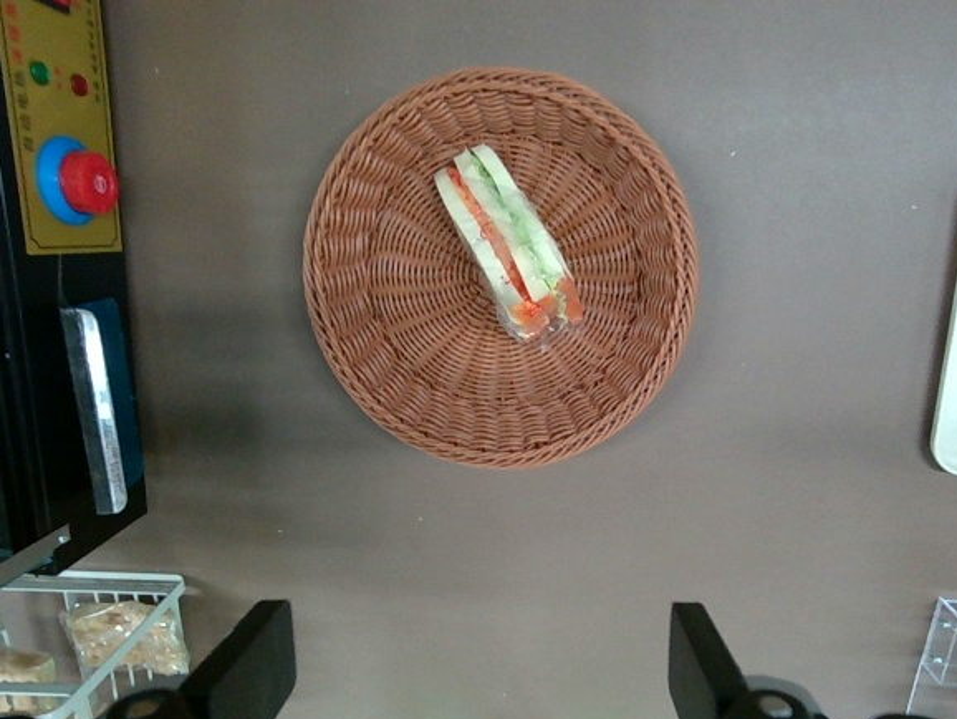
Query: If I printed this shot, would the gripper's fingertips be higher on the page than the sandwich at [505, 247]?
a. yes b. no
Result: b
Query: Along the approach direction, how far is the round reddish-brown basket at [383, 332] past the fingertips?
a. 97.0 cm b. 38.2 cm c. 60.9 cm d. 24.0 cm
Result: b
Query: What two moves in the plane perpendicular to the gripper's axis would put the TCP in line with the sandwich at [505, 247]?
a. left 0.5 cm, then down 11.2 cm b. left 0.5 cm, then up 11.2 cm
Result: b
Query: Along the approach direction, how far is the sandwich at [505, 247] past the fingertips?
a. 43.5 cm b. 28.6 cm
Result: b
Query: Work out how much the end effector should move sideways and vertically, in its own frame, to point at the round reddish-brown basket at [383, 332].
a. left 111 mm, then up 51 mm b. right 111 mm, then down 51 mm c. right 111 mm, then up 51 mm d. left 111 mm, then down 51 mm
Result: a
